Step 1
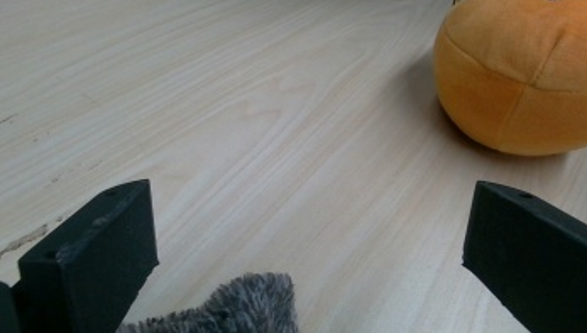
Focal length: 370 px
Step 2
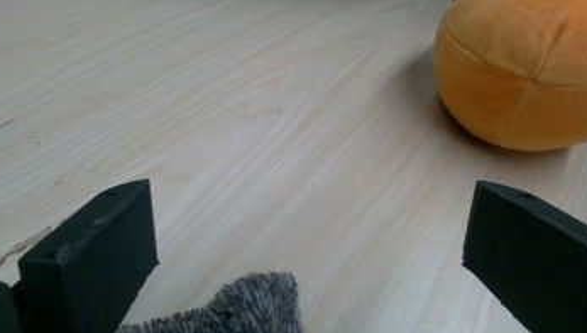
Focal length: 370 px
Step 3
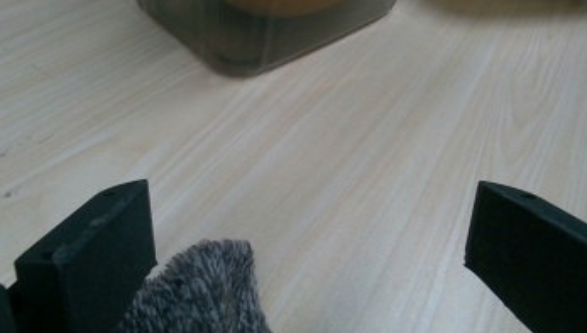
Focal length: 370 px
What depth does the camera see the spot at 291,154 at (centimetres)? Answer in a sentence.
By my estimate, the spot at 291,154 is 20.6 centimetres from the camera.
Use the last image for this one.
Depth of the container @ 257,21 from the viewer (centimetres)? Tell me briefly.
The scene depth at the container @ 257,21 is 21.4 centimetres.
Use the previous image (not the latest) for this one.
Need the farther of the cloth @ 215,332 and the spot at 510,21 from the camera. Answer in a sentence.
Between the cloth @ 215,332 and the spot at 510,21, the one lying at greater depth is the spot at 510,21.
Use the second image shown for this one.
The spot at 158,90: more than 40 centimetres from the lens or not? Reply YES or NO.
NO.
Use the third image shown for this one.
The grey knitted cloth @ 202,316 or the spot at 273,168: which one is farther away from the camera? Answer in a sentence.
Of the grey knitted cloth @ 202,316 and the spot at 273,168, the camera is farther from the spot at 273,168.
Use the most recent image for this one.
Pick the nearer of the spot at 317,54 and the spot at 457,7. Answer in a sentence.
Out of the spot at 317,54 and the spot at 457,7, closest to the camera is the spot at 317,54.
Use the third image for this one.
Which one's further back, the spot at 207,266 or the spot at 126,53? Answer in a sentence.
Ranking the spot at 207,266 and the spot at 126,53 by depth, the farther comes out as the spot at 126,53.
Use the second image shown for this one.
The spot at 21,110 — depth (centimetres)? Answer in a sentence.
The distance between the lens and the spot at 21,110 is 21.4 centimetres.
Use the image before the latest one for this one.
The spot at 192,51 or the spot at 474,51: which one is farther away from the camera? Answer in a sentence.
Checking the spot at 192,51 against the spot at 474,51, the farther from the camera turns out to be the spot at 192,51.
